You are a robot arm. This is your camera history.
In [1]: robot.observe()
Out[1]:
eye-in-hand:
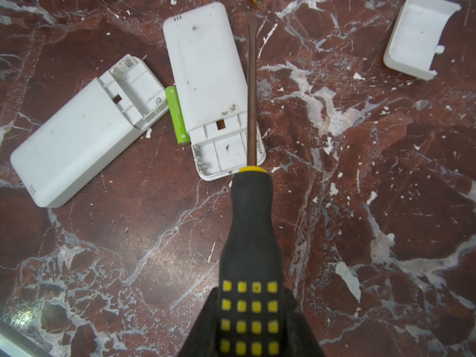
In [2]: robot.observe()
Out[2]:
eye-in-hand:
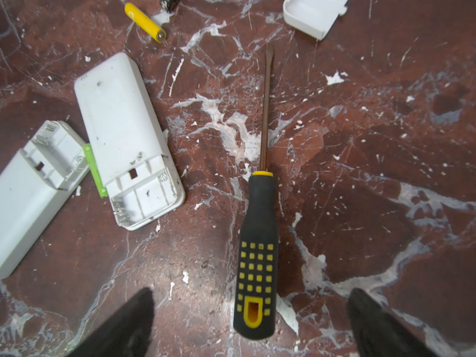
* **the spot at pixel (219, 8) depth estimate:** 17.7 cm
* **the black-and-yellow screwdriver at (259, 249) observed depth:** 12.2 cm
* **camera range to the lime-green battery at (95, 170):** 17.2 cm
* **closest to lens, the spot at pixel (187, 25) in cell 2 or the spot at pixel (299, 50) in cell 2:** the spot at pixel (299, 50) in cell 2
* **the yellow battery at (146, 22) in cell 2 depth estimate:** 18.0 cm
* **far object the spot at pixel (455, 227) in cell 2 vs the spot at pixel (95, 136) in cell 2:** the spot at pixel (95, 136) in cell 2
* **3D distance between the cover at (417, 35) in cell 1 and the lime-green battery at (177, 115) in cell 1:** 19.4 cm
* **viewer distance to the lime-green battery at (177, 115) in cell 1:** 16.5 cm
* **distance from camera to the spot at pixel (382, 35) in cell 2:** 14.6 cm
